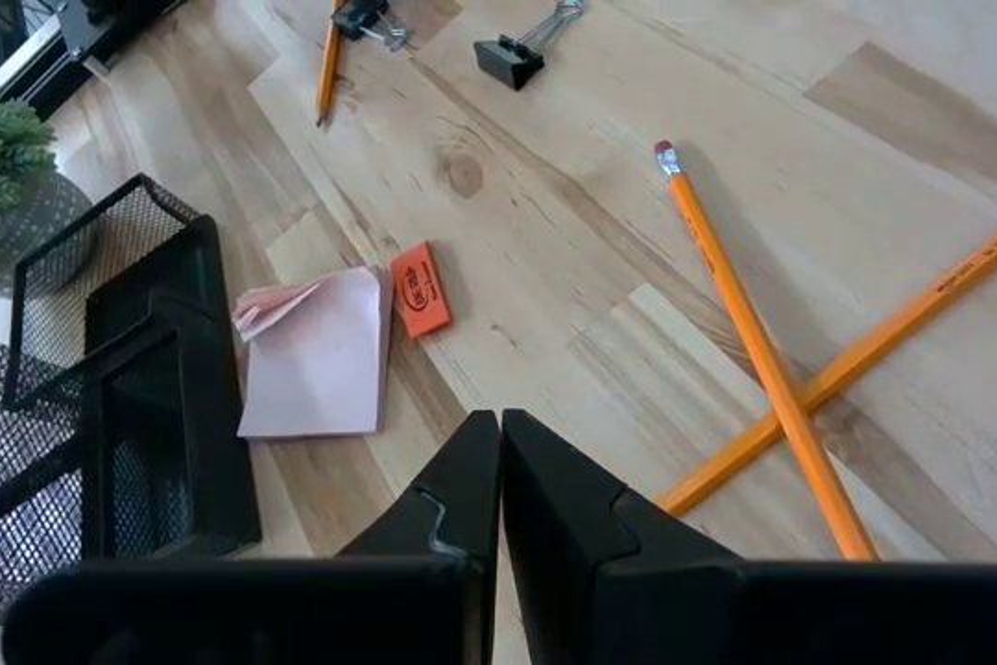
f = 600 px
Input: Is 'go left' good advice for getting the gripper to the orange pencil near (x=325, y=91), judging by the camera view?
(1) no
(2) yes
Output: 2
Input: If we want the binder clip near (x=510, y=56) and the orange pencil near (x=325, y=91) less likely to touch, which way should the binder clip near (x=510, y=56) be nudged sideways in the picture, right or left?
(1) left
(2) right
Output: 2
